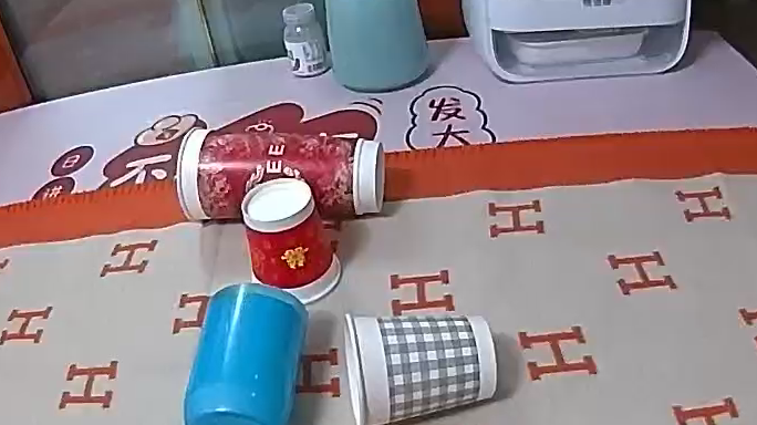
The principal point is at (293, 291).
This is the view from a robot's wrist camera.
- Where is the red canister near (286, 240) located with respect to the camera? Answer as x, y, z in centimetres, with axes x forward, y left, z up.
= [53.4, 3.0, 5.5]
